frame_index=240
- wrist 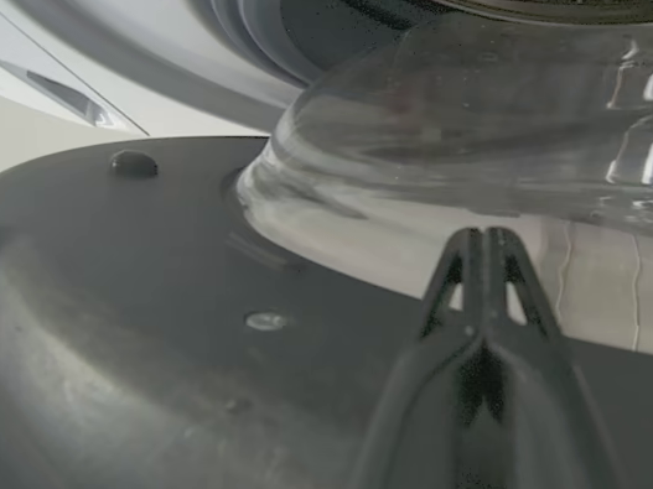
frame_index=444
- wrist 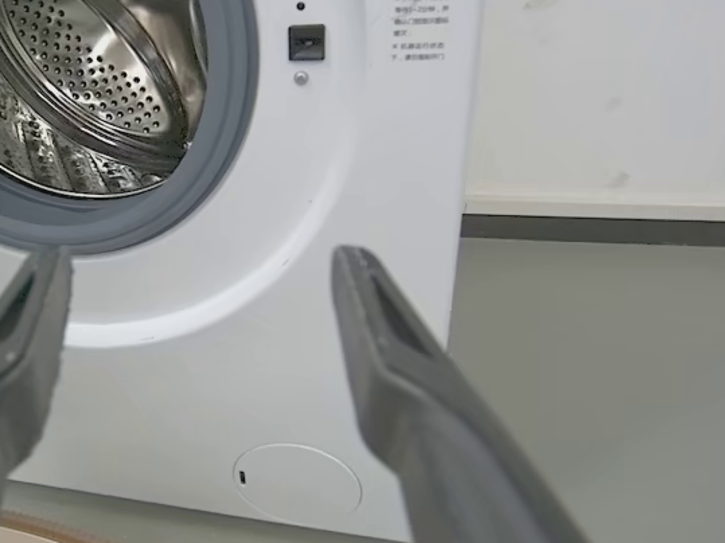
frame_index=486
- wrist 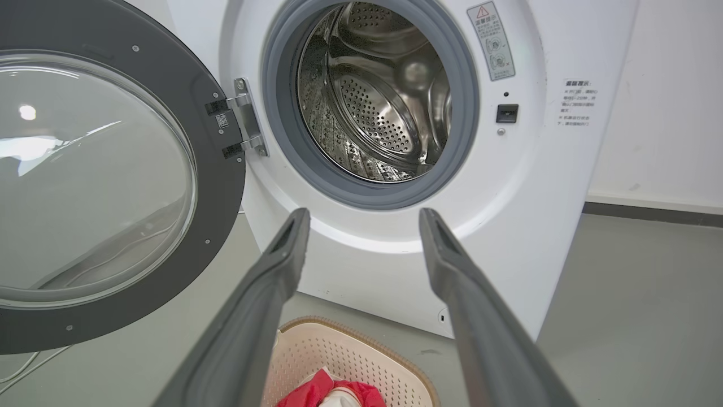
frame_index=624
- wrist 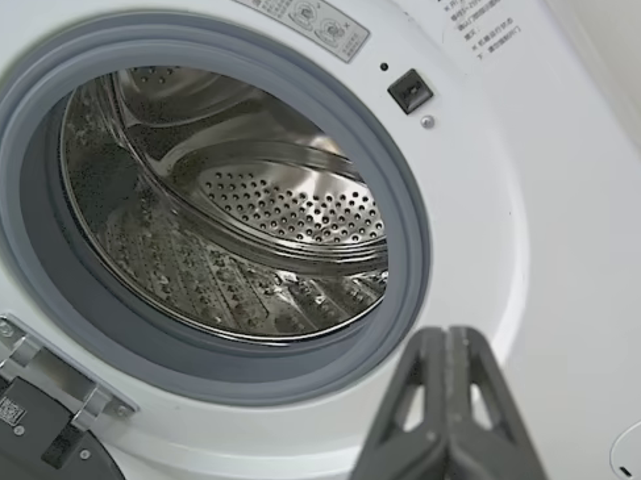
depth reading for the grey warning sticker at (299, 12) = 42 cm.
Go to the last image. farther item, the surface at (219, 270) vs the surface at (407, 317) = The surface at (219, 270).
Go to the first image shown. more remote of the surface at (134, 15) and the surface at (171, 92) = The surface at (171, 92).
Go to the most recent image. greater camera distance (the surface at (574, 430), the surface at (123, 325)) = The surface at (123, 325).
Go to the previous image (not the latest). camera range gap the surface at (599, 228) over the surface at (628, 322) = 25 cm.
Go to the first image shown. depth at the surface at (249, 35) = 27 cm.
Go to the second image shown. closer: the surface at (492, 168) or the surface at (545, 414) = The surface at (545, 414).
